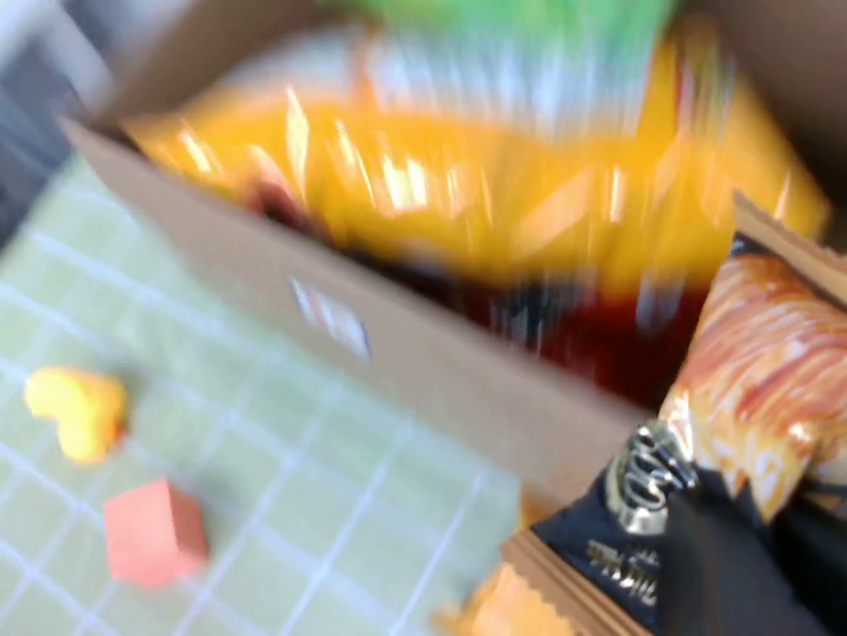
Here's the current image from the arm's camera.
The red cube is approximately 4.4 cm in width.
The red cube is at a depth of 38.0 cm.
